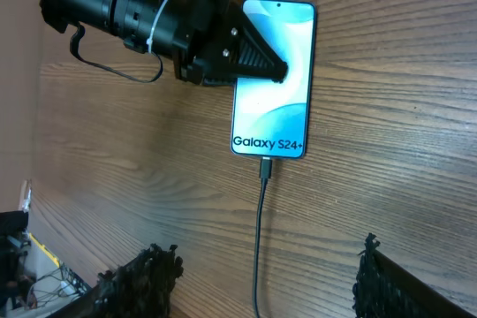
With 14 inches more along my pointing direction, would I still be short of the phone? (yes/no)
no

